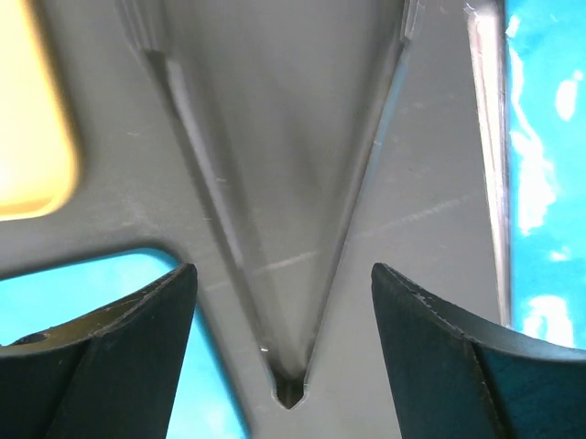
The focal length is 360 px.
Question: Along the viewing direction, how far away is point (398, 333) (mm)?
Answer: 113

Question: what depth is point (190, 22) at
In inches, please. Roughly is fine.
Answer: 7

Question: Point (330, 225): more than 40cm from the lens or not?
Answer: nope

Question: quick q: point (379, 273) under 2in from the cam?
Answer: nope

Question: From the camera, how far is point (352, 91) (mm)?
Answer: 186

